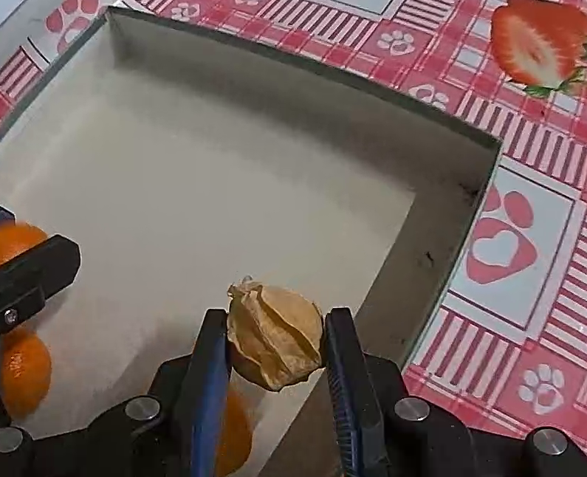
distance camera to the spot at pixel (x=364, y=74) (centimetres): 21.0
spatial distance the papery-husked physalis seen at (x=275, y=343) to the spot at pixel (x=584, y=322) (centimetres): 12.4
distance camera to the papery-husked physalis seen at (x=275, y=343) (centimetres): 10.8
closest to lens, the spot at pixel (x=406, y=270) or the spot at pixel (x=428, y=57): spot at pixel (x=406, y=270)
